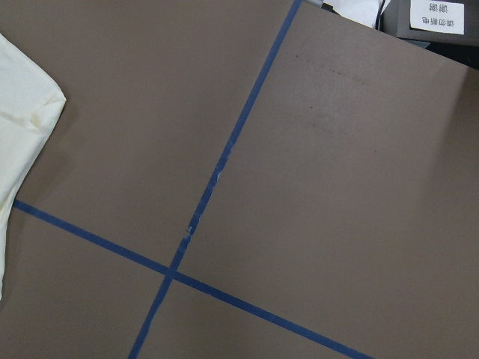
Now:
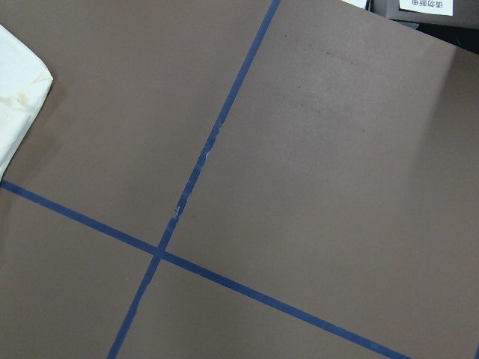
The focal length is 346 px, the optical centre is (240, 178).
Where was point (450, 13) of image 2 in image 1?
[462, 32]
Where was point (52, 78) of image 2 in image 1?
[64, 99]
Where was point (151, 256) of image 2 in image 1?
[163, 276]
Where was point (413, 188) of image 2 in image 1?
[424, 210]
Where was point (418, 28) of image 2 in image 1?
[428, 47]
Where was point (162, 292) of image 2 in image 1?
[174, 313]
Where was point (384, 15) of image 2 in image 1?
[395, 34]
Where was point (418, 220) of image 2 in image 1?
[429, 241]
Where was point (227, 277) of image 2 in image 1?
[238, 298]
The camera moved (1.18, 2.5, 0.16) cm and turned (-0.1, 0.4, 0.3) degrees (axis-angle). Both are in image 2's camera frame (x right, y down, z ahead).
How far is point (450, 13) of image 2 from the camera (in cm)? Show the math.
In image 1: (462, 32)
Lens distortion: small
Corrected for the turn = (462, 32) rotated by (0.1, -0.4, -0.3) degrees = (458, 31)
Disparity in y = 31 - 13 = 18 px
Pixels from centre = 31 - 178 = -147 px
Depth = (focal length × move down - pixels from centre × move ahead) / disparity = (346 × 2.5 - (-147) × 0.16) / 18 = (865 - (-23.52)) / 18 = 888.52 / 18 = 49.4 cm
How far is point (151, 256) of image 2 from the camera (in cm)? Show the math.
In image 1: (163, 276)
Lens distortion: small
Corrected for the turn = (163, 276) rotated by (0.1, -0.4, -0.3) degrees = (161, 276)
Disparity in y = 276 - 256 = 20 px
Pixels from centre = 276 - 178 = 98 px
Depth = (focal length × move down - pixels from centre × move ahead) / disparity = (346 × 2.5 - 98 × 0.16) / 20 = (865 - 15.68) / 20 = 849.32 / 20 = 42.5 cm
